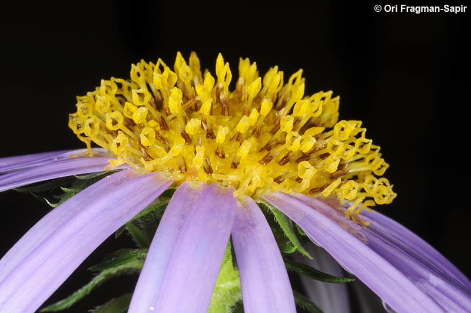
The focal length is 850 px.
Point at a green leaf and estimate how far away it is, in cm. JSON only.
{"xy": [314, 272], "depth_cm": 3.7}
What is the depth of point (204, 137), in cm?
3.9
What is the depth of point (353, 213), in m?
0.04
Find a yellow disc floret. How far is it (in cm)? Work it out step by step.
Location: (234, 132)
Opposite edges: (78, 99), (387, 163)
Span in pixels = sqrt((387 - 78)**2 + (163 - 99)**2) = 316 px
True span ~ 1.5 cm
Distance = focal length * true span / span in pixels = 850 * 1.5 / 316 = 4.0 cm
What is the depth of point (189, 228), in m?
0.03
